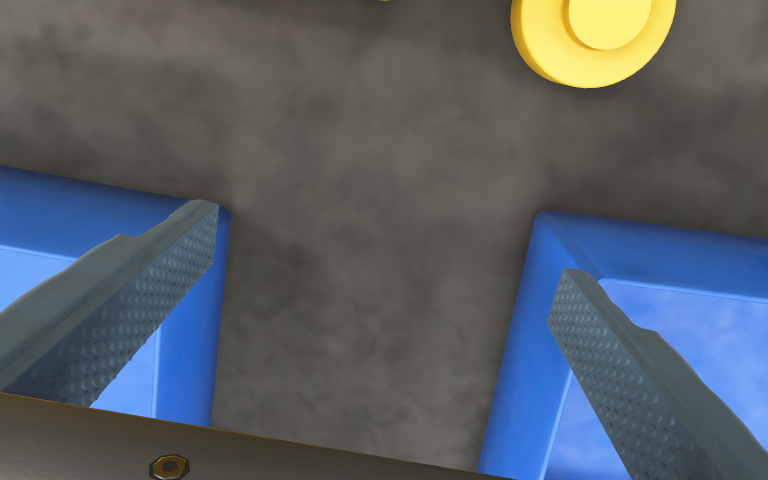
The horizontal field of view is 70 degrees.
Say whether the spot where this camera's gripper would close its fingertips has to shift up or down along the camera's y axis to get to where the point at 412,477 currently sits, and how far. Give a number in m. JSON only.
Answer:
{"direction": "down", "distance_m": 0.022}

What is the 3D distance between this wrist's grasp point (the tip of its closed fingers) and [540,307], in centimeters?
22.0

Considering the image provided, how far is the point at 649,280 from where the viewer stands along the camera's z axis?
0.310 meters

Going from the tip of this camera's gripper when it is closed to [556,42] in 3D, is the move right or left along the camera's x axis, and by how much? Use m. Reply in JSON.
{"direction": "right", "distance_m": 0.112}

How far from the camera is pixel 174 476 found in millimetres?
66

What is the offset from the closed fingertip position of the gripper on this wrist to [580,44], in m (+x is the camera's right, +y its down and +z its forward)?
(0.126, -0.136, 0.149)

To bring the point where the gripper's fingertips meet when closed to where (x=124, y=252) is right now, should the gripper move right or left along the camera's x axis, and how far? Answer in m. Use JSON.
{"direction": "left", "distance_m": 0.070}

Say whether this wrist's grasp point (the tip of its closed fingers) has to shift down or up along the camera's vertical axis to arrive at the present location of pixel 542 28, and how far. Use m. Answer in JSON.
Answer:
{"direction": "up", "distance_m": 0.147}

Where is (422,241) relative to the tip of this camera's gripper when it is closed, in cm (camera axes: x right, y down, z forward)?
(3.0, -0.8, 24.2)

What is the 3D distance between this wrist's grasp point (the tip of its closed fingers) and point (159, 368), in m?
0.198

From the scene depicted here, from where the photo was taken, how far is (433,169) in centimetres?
43.0

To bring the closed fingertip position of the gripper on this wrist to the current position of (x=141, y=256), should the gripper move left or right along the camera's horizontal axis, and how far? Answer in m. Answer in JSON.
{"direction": "left", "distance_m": 0.066}

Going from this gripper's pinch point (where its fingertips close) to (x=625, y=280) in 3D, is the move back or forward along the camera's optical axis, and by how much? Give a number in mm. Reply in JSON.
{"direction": "forward", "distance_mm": 99}

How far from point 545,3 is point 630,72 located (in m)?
0.075

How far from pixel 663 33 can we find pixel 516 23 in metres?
0.095

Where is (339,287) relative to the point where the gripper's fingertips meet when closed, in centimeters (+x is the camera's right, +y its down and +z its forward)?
(-3.9, 3.1, 25.8)

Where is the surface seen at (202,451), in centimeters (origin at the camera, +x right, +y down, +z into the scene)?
(-2.3, 2.7, 7.1)

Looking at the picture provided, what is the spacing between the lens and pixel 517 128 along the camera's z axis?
41.9cm

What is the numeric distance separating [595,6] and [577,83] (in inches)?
1.99

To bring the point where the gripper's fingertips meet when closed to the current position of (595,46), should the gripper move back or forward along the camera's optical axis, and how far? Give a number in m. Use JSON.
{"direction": "forward", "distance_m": 0.138}
